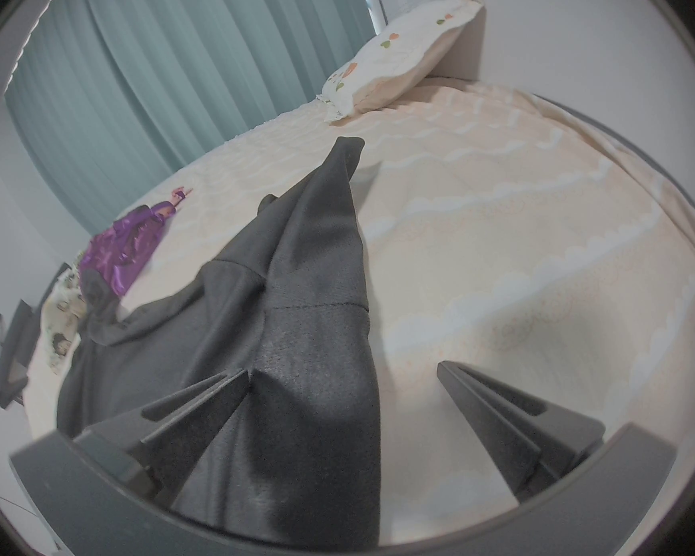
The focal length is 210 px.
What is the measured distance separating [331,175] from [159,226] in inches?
13.98

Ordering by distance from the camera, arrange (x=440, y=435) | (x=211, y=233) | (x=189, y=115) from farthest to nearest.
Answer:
(x=189, y=115) → (x=211, y=233) → (x=440, y=435)

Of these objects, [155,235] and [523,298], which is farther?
[155,235]

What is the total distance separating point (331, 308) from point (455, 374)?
0.062 metres

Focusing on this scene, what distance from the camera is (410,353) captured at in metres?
0.089

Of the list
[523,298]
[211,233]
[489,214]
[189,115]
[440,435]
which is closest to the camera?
[440,435]

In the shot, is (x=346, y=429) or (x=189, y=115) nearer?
(x=346, y=429)

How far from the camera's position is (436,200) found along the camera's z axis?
0.144 m

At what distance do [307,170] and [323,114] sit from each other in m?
0.359

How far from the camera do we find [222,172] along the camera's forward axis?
1.242ft

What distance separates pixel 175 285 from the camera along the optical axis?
170 millimetres

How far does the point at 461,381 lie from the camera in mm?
67

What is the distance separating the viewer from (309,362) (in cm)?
8.7

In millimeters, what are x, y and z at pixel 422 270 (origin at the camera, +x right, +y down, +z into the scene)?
(42, -4, 113)

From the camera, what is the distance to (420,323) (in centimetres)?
9.6

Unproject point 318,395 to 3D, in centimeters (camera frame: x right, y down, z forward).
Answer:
(-1.2, 4.8, 7.9)

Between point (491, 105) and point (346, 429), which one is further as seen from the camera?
point (491, 105)

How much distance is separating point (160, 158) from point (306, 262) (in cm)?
181.4

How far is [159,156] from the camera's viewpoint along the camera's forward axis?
39.61 inches

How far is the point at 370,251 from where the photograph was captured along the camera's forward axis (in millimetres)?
130

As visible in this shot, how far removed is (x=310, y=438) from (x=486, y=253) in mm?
127

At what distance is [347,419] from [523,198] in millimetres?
184

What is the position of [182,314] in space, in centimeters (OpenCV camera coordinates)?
(-13.4, 3.2, 13.9)
